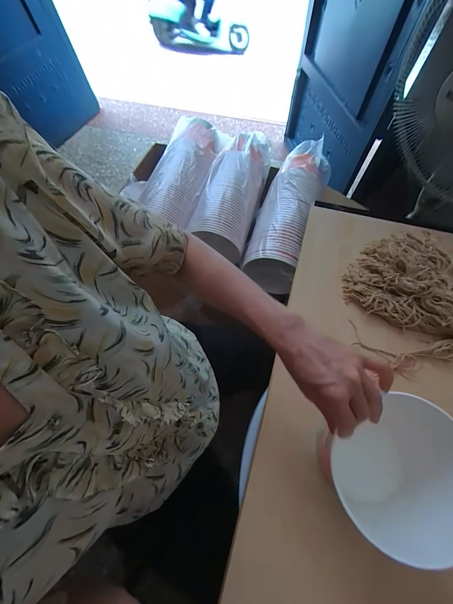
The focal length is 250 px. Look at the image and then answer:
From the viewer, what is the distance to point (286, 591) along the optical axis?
35.4 centimetres

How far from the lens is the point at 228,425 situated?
0.631 meters

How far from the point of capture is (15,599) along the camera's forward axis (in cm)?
17.4

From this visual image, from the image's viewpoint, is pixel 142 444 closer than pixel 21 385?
No

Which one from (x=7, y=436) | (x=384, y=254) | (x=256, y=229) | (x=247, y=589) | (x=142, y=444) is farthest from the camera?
(x=256, y=229)

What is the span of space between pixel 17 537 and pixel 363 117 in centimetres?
149.3

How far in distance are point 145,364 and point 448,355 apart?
0.517 m

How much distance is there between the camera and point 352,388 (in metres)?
0.264

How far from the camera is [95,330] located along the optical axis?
205mm

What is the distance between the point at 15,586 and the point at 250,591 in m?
0.339

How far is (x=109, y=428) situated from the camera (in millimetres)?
224

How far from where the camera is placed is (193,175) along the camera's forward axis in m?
0.741

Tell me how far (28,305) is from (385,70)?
1.306m

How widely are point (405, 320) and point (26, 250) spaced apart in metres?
0.565

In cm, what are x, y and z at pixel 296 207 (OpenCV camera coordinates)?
(18.8, -25.4, 66.9)

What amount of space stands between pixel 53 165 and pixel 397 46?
1.198 metres

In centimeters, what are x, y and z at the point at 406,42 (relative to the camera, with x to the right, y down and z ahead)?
(58.7, -84.9, 81.0)

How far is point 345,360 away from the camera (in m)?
0.277

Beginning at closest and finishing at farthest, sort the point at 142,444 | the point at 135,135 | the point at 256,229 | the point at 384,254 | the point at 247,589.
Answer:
the point at 142,444
the point at 247,589
the point at 384,254
the point at 256,229
the point at 135,135

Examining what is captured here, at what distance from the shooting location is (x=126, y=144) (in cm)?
177.9

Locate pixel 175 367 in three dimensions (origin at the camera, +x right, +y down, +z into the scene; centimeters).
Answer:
(-6.4, 8.3, 31.1)

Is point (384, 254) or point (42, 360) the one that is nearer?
point (42, 360)

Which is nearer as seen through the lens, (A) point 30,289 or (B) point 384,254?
(A) point 30,289
